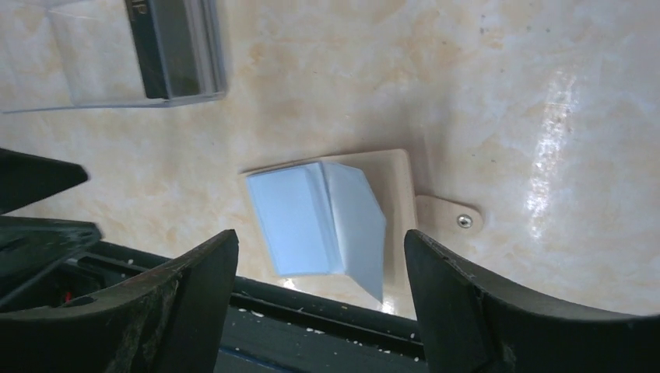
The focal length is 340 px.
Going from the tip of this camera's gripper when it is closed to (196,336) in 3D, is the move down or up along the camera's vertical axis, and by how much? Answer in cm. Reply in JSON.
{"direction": "down", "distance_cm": 2.3}

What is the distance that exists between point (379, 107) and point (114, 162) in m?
0.288

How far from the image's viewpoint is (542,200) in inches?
8.60

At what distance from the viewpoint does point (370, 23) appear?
8.76 inches

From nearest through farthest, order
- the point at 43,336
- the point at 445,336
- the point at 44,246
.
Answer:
the point at 43,336 < the point at 445,336 < the point at 44,246

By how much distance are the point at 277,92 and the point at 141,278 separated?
0.651ft

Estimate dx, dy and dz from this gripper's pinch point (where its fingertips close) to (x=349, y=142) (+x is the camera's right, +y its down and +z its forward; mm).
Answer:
(18, -55, 104)

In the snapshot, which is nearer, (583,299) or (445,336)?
(445,336)

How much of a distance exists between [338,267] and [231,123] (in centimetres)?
15.3

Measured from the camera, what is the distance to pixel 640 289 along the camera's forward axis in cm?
21.4

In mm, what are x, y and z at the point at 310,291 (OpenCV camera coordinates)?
(-18, 94, 311)

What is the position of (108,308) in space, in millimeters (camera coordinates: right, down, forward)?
(-43, 23, 64)

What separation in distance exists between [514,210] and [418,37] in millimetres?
131

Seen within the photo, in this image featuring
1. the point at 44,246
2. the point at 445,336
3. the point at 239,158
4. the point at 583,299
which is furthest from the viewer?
the point at 239,158

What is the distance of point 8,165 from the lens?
8.71 inches

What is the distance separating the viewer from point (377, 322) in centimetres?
30.1

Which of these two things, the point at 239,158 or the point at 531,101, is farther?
the point at 239,158

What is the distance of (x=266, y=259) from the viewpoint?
31.8cm

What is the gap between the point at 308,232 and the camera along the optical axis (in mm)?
282

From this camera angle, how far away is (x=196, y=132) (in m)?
0.301

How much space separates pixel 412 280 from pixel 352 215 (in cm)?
13.8

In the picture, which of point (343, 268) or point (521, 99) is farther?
point (343, 268)

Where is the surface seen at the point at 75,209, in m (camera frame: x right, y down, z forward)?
(-0.308, 0.025, 0.402)

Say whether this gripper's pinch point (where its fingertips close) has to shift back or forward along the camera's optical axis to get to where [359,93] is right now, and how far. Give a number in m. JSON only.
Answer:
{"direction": "forward", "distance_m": 0.090}

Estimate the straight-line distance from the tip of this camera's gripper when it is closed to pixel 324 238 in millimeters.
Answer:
133

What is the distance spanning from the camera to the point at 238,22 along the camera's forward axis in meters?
0.255

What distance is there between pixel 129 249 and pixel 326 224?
10.29 inches
